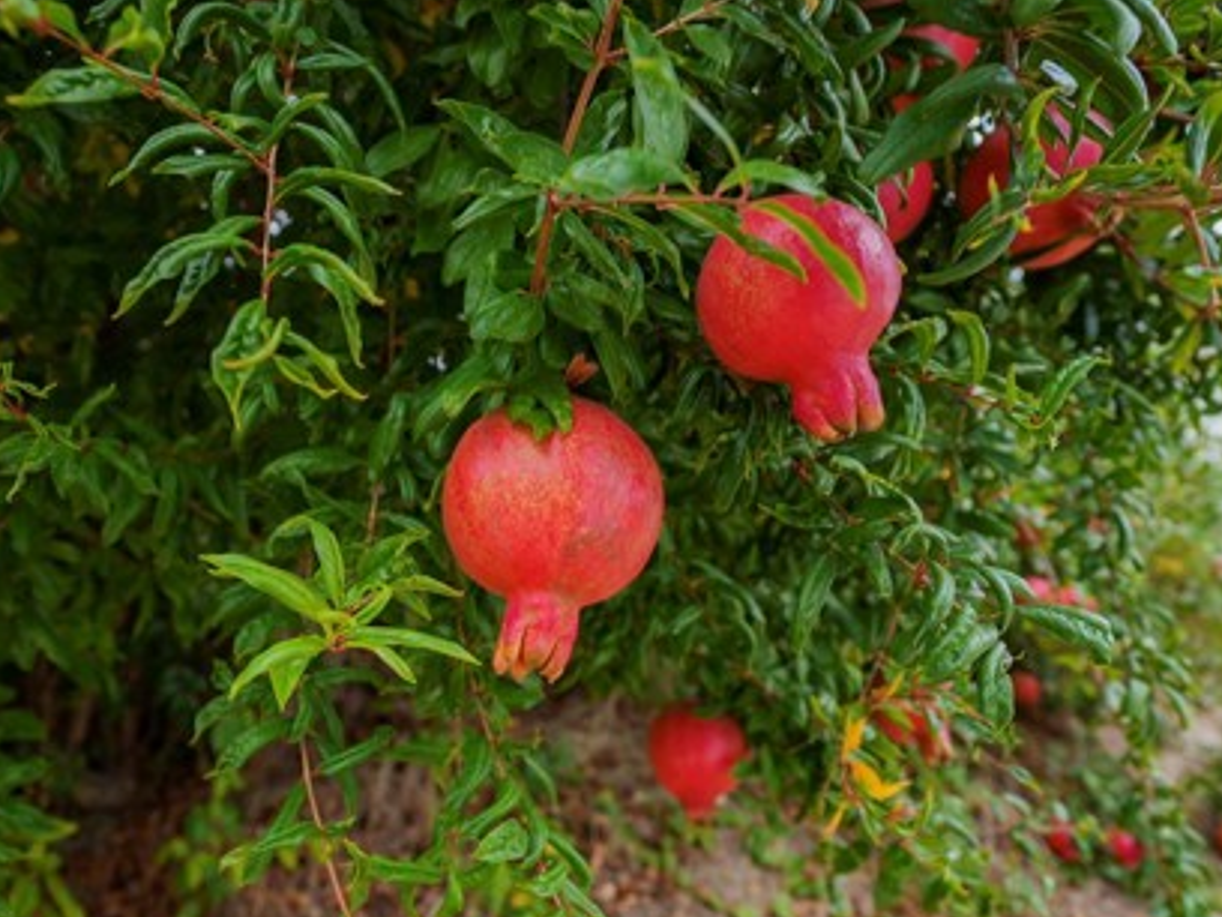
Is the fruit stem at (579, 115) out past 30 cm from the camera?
Yes.

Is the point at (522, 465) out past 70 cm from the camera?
No.

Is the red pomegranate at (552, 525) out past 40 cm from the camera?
Yes.

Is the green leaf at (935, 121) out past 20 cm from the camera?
Yes.

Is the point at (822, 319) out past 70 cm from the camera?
No.

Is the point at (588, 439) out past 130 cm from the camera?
No.

